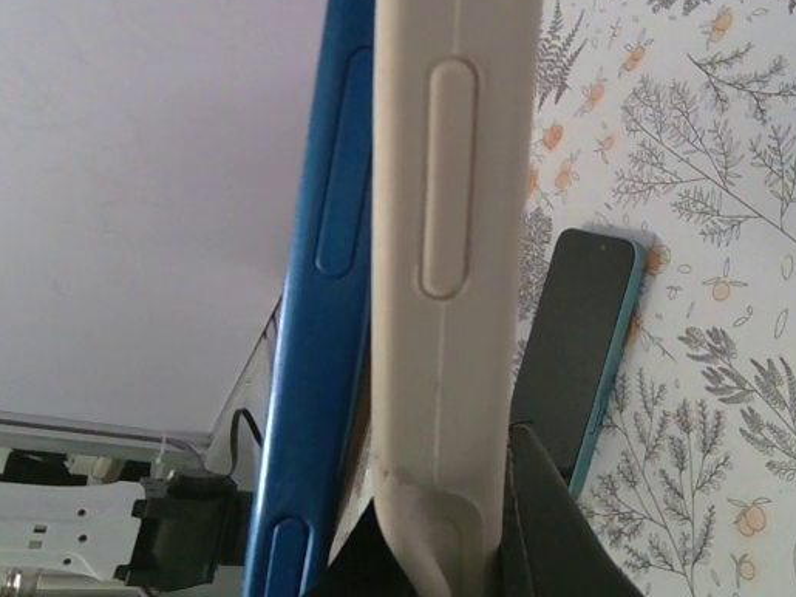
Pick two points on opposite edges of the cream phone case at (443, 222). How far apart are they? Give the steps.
Real size ≈ 1.1 cm
Edge pixels: (372, 218), (520, 227)
Size in the image = √((520 − 372)² + (227 − 218)²) = 148 px
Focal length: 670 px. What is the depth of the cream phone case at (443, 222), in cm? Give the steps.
Distance from the camera = focal length × real size ÷ size in the image = 670 × 1.1 ÷ 148 = 5.0 cm
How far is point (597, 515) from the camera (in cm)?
33.6
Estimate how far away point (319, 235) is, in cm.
6.9
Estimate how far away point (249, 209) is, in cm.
75.9
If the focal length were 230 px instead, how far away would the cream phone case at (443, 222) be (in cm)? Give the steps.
Distance from the camera = focal length × real size ÷ size in the image = 230 × 1.1 ÷ 148 = 1.7 cm
